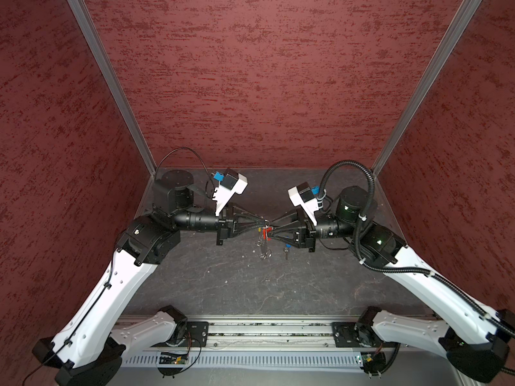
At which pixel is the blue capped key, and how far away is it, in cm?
(287, 246), 95.1 cm
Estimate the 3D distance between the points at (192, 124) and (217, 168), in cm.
28.1
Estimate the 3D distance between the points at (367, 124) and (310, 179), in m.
0.36
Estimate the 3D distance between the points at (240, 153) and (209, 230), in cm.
76.6
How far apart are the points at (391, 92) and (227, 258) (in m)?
0.94
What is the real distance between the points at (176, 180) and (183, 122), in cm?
71.1
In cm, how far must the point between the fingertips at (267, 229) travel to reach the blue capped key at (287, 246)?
44.1
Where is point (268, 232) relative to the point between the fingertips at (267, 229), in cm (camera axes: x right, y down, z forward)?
0.1, 0.4, -1.3
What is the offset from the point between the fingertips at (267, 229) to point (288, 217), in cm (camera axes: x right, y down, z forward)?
5.0, -2.9, 0.0
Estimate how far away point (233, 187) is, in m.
0.46
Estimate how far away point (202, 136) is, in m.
1.11
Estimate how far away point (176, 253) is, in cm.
93.7
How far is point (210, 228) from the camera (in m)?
0.48
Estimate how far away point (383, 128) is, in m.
1.08
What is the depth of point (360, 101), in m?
0.97
